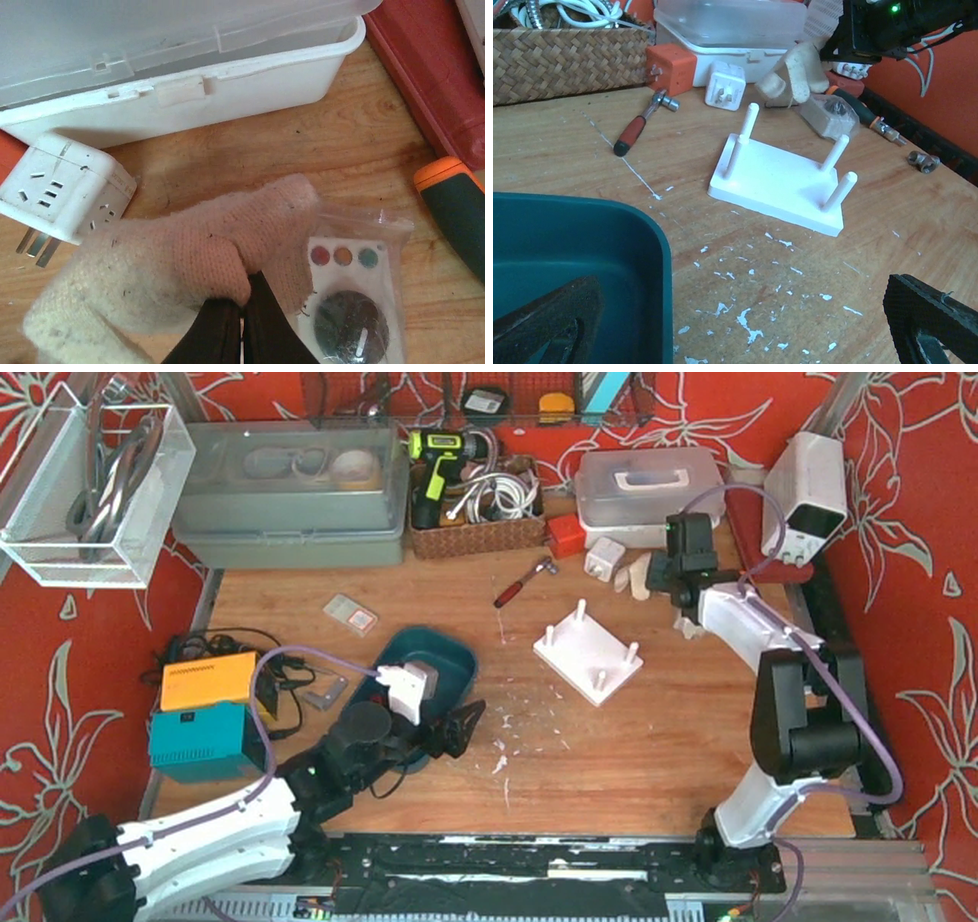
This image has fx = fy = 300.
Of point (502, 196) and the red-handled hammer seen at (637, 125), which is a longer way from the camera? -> the red-handled hammer seen at (637, 125)
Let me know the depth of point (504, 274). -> ~213 mm
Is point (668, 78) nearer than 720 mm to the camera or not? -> yes
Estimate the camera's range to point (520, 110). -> ~352 mm
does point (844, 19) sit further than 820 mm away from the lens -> no
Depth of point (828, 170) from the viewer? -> ~399 mm
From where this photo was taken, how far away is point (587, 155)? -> ~328 mm
